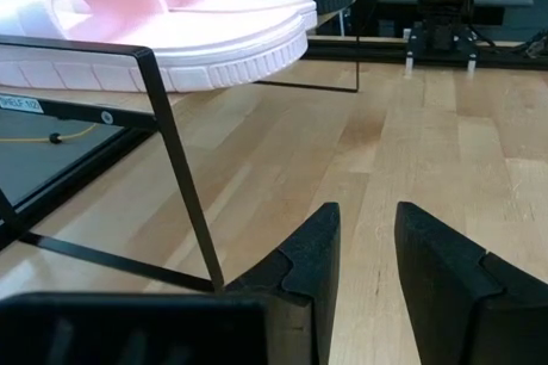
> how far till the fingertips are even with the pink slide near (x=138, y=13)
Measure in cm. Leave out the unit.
20.4
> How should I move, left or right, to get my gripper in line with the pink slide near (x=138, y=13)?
left
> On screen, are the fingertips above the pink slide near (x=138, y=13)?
no
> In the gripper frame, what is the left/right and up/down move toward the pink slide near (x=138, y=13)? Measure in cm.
15.4 to the left / 5.6 up
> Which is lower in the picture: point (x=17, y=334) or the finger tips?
point (x=17, y=334)
